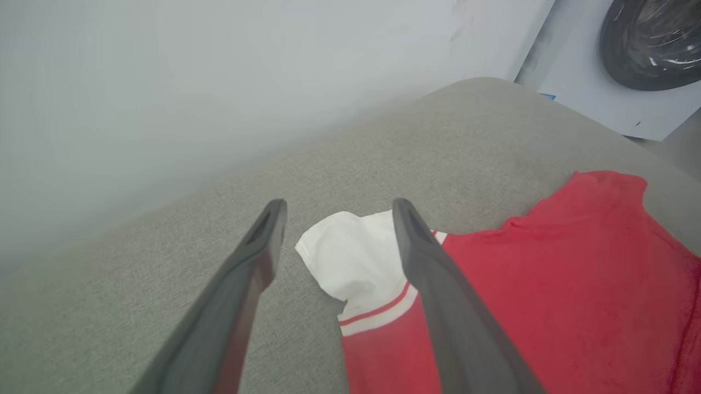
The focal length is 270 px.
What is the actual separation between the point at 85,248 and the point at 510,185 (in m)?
0.505

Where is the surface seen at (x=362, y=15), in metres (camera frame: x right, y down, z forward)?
(0.025, -0.320, 0.491)

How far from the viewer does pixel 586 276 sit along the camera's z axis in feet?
0.839

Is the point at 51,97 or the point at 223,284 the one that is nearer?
the point at 223,284

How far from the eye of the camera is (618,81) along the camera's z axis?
852 mm

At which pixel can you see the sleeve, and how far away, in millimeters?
(351, 257), 246 millimeters

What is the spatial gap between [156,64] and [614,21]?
3.820 ft

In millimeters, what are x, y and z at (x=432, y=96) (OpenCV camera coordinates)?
(158, -174, 509)

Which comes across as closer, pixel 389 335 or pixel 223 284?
pixel 223 284

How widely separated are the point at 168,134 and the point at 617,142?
0.749 meters

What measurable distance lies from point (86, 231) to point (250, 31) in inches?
16.83

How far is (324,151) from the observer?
39.7 centimetres

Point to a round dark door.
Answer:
(651, 44)

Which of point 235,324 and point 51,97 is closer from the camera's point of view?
point 235,324

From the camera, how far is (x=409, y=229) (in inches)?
3.45

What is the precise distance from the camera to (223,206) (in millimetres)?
317

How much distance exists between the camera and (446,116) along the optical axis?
458 millimetres

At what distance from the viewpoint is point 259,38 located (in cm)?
41.4

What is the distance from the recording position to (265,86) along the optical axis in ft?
1.536
